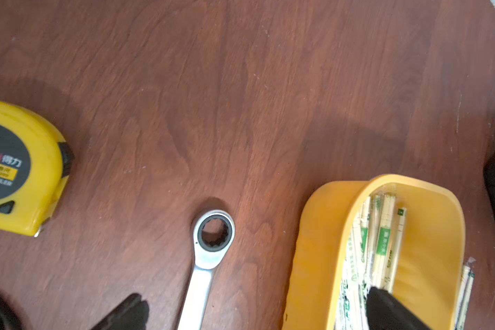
**Question:** To correct an aim that landed on the tape measure at pixel (2, 154) when the silver wrench at pixel (210, 253) was the target, which way in the image should it move, right or left?
**Answer:** Right.

**Question:** Viewed in portrait after a clockwise quarter-turn, does the tape measure at pixel (2, 154) lie toward the top or bottom?
**Answer:** Top.

